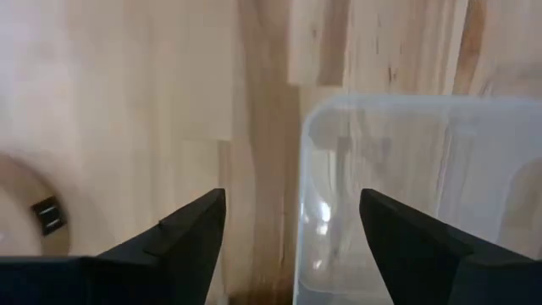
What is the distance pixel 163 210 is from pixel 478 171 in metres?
0.272

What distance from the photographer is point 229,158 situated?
22.9cm

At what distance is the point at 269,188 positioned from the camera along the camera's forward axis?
0.769 ft

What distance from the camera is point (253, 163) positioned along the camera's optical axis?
0.753 feet

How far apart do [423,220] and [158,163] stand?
0.206 metres

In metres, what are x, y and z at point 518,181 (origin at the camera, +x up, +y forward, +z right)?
(-0.023, 0.230, 0.209)

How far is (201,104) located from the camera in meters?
0.219

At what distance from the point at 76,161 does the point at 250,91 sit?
15.9 cm

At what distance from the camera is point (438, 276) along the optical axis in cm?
6.5

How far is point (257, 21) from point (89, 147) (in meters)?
0.172

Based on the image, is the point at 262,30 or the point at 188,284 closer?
the point at 188,284

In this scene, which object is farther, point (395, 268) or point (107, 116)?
point (107, 116)

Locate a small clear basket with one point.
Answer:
[406,161]

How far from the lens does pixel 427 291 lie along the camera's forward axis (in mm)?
70

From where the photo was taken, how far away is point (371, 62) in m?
0.210

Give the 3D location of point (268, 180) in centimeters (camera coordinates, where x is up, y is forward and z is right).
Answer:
(-2.2, 23.3, -0.4)

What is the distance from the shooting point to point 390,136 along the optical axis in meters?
0.223
